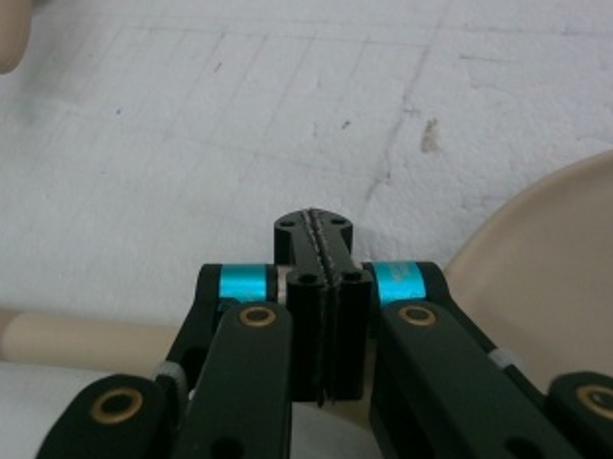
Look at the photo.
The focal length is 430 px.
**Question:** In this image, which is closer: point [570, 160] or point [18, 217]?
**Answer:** Point [570, 160] is the nearer one.

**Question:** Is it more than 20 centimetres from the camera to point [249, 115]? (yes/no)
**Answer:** No.

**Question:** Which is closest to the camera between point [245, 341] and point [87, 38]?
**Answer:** Point [245, 341], it seems.

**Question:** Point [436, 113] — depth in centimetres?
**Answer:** The camera is 12.3 centimetres from point [436, 113].

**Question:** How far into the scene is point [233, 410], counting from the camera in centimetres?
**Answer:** About 4.9 centimetres from the camera.

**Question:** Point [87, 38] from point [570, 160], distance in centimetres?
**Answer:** approx 19.9 centimetres

